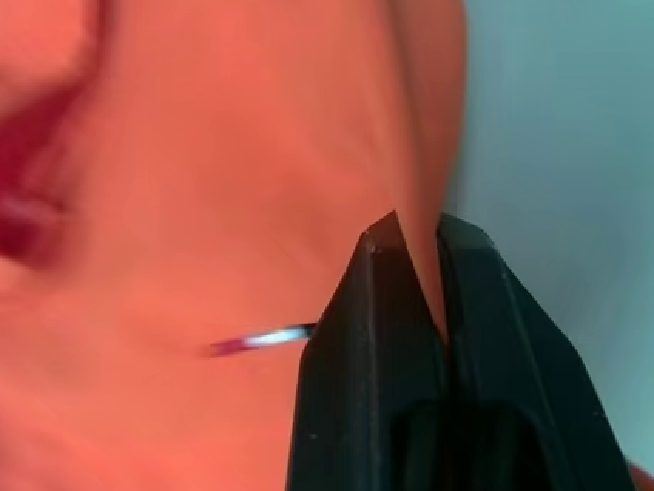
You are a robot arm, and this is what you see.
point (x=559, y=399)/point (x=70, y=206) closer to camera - Point (x=559, y=399).
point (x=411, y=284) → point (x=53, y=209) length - 13 centimeters.
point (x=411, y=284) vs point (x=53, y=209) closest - Point (x=411, y=284).
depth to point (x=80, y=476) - 18 centimeters.
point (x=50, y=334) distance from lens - 18 centimeters.
